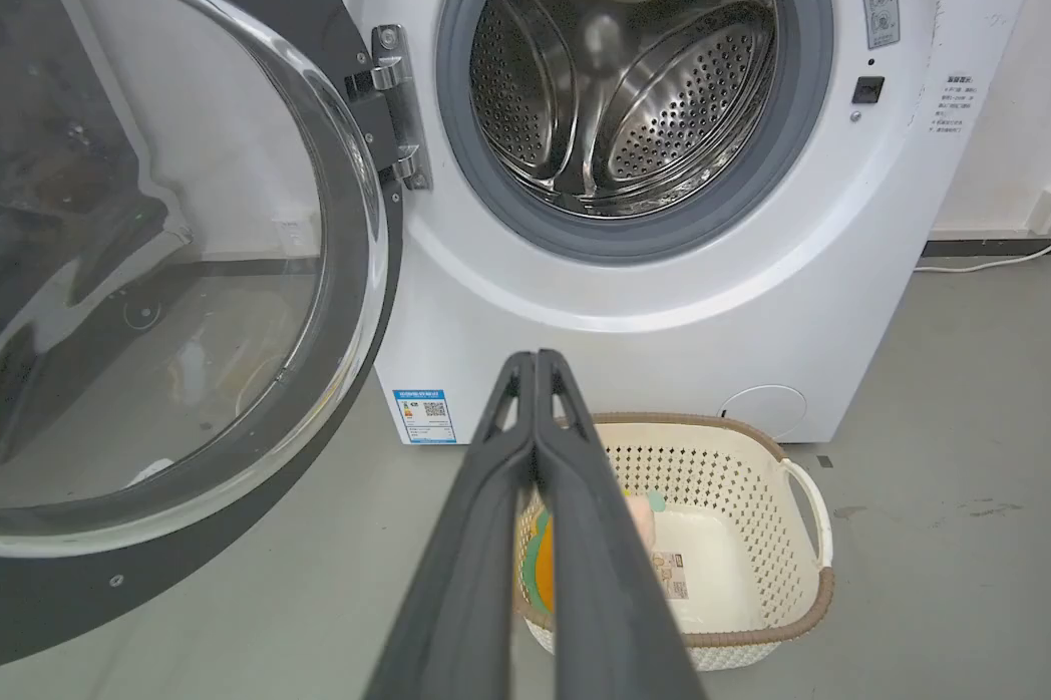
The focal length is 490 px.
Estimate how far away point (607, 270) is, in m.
0.54
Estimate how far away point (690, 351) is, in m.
0.58
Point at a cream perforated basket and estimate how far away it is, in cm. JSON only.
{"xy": [706, 460], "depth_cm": 58.8}
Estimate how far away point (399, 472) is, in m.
0.72
